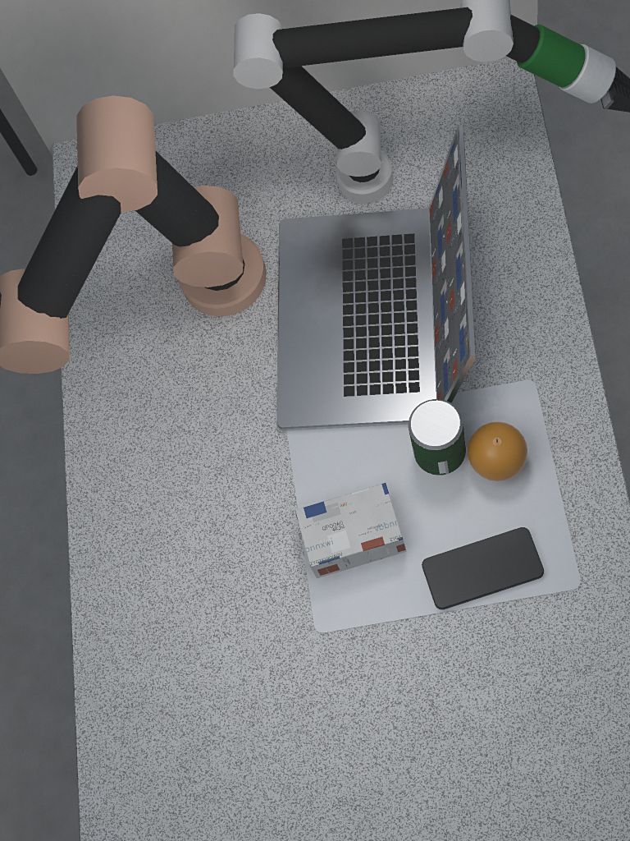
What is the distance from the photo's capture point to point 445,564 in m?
1.757

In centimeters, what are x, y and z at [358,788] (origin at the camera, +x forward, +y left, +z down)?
(167.2, -5.7, 48.0)

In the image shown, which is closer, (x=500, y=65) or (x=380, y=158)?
(x=380, y=158)

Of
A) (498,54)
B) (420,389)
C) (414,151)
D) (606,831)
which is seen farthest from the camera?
(414,151)

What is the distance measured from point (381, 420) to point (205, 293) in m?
0.338

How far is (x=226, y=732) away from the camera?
5.659 ft

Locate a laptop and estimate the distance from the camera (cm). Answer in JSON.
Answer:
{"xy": [376, 310], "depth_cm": 191.3}

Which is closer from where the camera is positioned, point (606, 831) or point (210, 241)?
point (606, 831)

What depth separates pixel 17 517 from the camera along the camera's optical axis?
267.8cm

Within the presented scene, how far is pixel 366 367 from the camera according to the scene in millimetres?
1880

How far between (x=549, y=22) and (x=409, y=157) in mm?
1124

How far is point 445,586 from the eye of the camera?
5.724ft

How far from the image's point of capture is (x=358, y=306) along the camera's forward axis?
1919mm

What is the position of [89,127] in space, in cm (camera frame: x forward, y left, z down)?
(163.3, 28.7, -37.3)

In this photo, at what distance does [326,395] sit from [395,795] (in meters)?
0.570

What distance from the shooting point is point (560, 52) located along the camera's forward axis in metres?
1.742

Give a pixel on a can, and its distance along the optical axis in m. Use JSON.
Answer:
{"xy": [437, 436], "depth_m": 1.719}

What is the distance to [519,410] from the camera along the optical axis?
6.017ft

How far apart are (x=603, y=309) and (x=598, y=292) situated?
0.130ft
